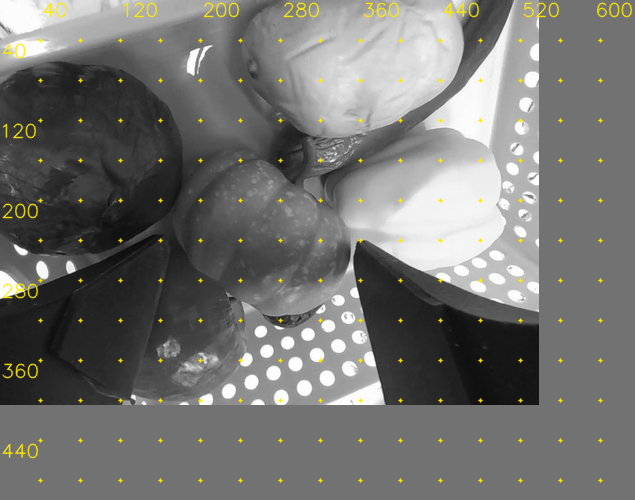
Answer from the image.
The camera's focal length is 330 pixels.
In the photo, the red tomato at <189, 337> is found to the left of the gripper.
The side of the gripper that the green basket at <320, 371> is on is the right.
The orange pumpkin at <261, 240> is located three centimetres from the end effector's fingertips.
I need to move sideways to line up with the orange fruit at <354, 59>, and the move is three centimetres right.
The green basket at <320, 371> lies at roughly twenty-one centimetres from the camera.
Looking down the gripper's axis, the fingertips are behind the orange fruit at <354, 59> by three centimetres.
